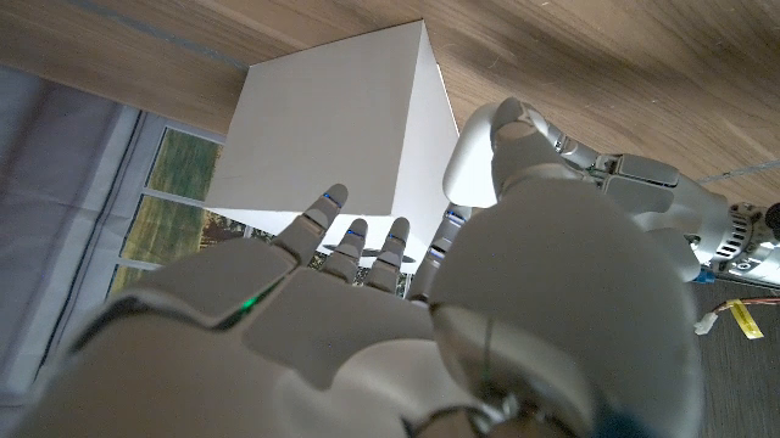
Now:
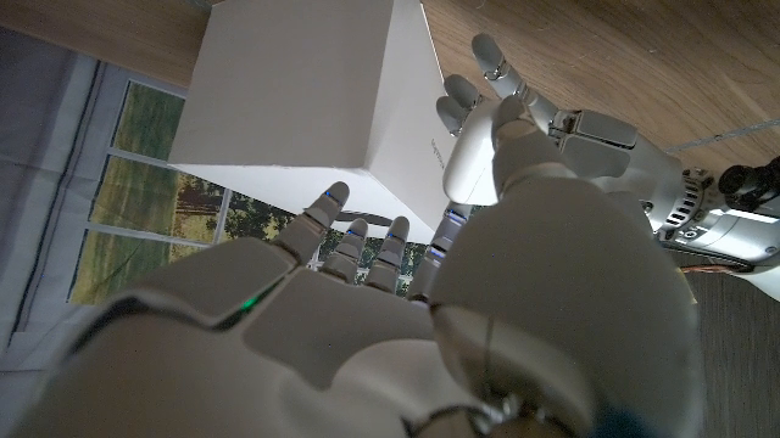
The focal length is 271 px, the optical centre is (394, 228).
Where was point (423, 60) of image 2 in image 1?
[440, 112]
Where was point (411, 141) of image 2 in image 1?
[430, 186]
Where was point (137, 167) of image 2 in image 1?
[167, 205]
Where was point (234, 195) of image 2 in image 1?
[254, 231]
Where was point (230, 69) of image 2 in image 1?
[266, 123]
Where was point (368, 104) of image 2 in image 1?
[395, 157]
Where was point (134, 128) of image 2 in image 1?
[167, 169]
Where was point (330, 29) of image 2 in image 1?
[359, 90]
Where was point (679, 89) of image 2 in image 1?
[683, 132]
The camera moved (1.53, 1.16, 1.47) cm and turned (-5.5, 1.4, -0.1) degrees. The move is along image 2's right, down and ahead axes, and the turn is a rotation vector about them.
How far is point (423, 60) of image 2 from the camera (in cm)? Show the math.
Match in image 1: (440, 112)
Lens distortion: small, but non-square pixels can throw off triangulation
Depth by eye: about 29.2 cm
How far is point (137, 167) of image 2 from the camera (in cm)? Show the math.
Match in image 1: (167, 205)
Lens distortion: small
Without the rotation = (167, 205) rotated by (5.5, -1.4, 0.1) degrees = (152, 177)
Shift in x = 152 - 137 = 15 px
Pixels from centre = 152 - 394 = -242 px
Depth = (focal length * move right - pixels from centre * move ahead) / shift = (271 * 1.53 - (-242) * 1.47) / 15 = (414.63 - (-355.74)) / 15 = 770.37 / 15 = 51.4 cm
